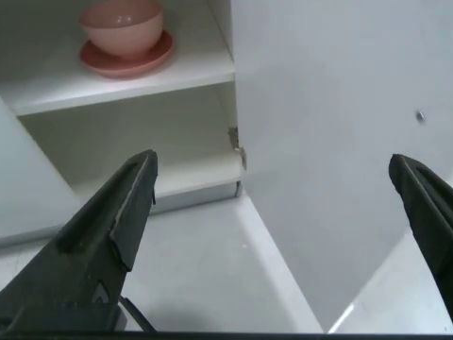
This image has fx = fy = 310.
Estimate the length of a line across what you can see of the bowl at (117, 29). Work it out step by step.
Real span ≈ 12.3 cm
Edges: (83, 29), (161, 29)
Span in the image = 161 − 83 = 78 px
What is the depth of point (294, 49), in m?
0.342
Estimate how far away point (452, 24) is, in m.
0.180
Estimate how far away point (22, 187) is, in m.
0.575
